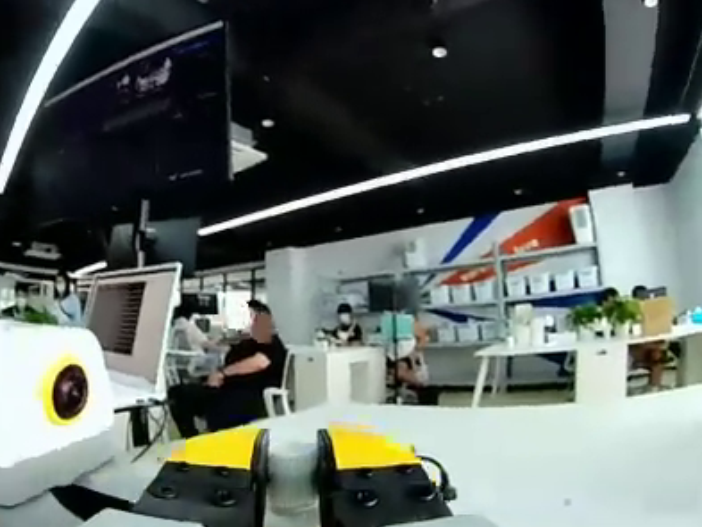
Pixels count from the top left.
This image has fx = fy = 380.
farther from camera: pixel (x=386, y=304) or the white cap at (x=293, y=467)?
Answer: pixel (x=386, y=304)
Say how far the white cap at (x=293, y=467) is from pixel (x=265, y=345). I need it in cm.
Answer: 245.2cm
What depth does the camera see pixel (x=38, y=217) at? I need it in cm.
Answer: 69.3cm
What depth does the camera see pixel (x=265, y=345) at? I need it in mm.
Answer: 2436mm
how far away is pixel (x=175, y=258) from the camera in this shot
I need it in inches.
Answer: 73.7in
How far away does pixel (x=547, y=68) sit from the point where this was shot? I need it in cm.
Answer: 259.8cm
